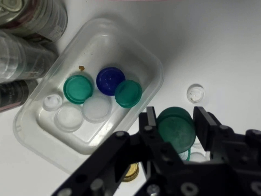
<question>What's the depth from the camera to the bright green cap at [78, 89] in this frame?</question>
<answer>262 mm</answer>
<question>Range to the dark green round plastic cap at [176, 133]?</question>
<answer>153 mm</answer>
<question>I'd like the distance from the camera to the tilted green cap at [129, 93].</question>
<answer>261 mm</answer>
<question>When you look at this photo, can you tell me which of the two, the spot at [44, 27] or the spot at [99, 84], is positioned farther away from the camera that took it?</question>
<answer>The spot at [99, 84]</answer>
